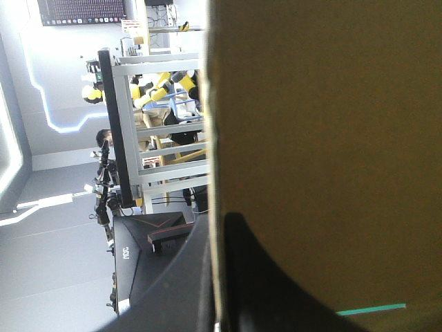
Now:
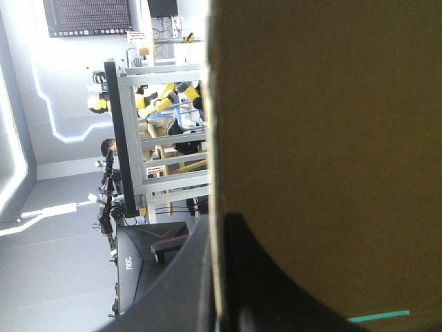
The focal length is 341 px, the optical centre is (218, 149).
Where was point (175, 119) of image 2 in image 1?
[171, 109]
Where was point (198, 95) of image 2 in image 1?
[194, 85]
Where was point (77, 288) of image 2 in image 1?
[75, 278]
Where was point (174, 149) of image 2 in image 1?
[170, 140]
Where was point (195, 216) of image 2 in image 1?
[191, 206]
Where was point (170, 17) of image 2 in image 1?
[165, 6]
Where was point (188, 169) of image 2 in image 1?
[184, 159]
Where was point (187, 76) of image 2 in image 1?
[182, 65]
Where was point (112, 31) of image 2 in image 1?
[106, 20]
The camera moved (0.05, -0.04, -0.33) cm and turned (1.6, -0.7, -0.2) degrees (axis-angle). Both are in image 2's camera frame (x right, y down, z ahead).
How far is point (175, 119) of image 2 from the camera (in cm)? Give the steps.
In image 1: (171, 109)
Lens distortion: small
With the camera's turn undone = (171, 109) rotated by (-1.6, 0.7, 0.2) degrees = (175, 119)
Disparity in x = 175 - 175 = 0 px, too small to triangulate
Estimated depth ≈ 349.5 cm
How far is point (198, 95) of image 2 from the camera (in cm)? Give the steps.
In image 1: (194, 85)
Lens distortion: small
With the camera's turn undone = (194, 85) rotated by (-1.6, 0.7, 0.2) degrees = (198, 95)
Disparity in x = 198 - 198 = 0 px, too small to triangulate
Estimated depth ≈ 311.0 cm
